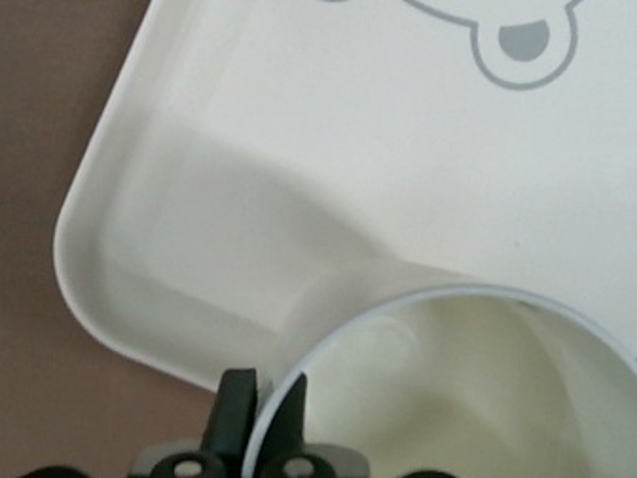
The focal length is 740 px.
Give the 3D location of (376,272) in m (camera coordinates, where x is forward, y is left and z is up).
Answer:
(0.211, -0.016, -0.009)

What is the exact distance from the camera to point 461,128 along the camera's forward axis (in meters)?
0.217

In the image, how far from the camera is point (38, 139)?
0.212 m

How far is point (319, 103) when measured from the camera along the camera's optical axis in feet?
0.695

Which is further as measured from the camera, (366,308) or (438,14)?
(438,14)

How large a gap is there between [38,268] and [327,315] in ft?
0.342

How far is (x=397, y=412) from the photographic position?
0.722 ft

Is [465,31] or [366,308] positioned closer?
[366,308]

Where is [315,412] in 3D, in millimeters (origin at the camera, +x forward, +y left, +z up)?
(223, 1, -51)

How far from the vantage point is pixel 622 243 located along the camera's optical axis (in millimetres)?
231

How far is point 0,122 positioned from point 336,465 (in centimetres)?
14.5

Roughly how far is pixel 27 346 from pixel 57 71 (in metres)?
0.084

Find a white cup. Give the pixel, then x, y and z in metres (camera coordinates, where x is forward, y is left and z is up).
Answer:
[490, 429], at (0.202, -0.046, -0.050)

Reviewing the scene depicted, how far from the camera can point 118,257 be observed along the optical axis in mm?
216

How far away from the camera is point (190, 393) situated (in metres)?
0.234

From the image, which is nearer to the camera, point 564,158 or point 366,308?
point 366,308

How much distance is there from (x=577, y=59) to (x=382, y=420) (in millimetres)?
121

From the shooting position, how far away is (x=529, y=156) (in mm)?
221
